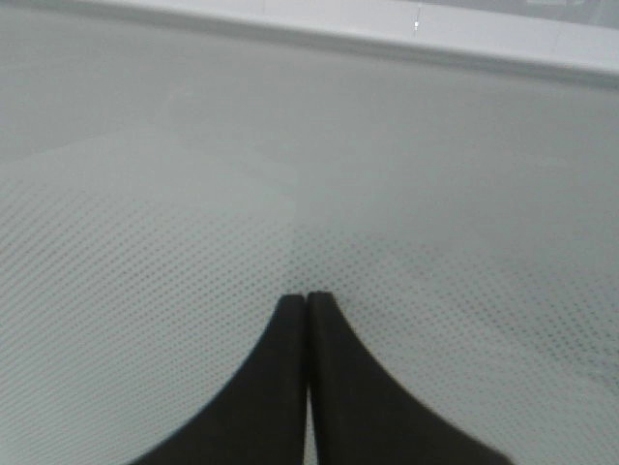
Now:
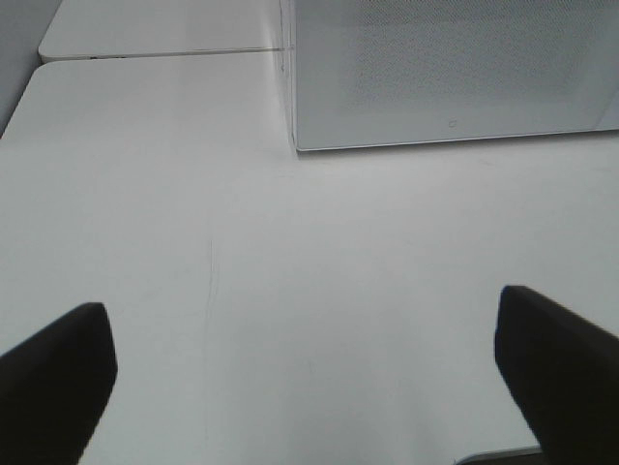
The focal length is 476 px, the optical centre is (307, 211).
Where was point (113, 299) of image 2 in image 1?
out of view
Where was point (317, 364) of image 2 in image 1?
out of view
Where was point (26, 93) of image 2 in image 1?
out of view
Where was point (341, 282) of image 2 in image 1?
out of view
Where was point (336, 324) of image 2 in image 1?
out of view
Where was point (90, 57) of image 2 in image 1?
out of view
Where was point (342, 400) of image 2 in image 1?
out of view
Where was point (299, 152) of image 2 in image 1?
out of view
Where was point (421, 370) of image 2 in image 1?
out of view
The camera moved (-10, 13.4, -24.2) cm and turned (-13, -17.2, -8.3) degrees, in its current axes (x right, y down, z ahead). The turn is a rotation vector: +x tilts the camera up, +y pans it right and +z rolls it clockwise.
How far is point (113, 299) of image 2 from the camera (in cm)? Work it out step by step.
Match in image 1: out of view, so can't triangulate
Depth by eye ≈ 42.8 cm
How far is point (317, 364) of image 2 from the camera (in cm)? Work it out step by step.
Match in image 1: out of view, so can't triangulate
Depth by eye ≈ 38.6 cm
